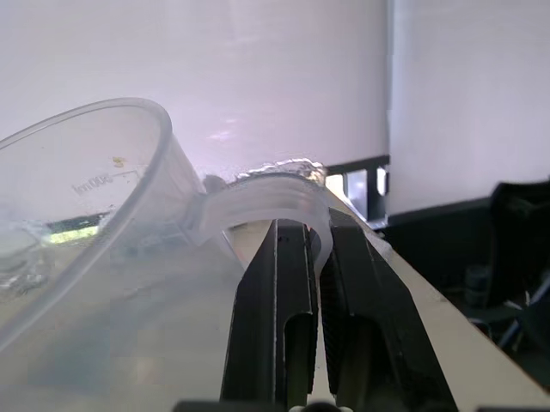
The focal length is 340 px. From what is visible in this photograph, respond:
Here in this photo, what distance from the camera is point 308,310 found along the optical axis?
0.060 meters

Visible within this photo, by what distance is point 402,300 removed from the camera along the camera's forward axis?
0.064 m

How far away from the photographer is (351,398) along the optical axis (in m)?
0.067

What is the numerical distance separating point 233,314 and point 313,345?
0.64 inches

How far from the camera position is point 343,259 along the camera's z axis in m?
0.069

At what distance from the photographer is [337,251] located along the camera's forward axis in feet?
0.234

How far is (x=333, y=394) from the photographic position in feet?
0.237

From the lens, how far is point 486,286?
836 mm

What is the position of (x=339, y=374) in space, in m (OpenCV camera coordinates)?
(0.013, 0.033, 0.067)

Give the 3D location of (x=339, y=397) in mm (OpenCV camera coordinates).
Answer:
(14, 40, 70)

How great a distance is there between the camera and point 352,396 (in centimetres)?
6.6

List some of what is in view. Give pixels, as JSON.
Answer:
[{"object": "clear measuring cup", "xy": [94, 233]}]
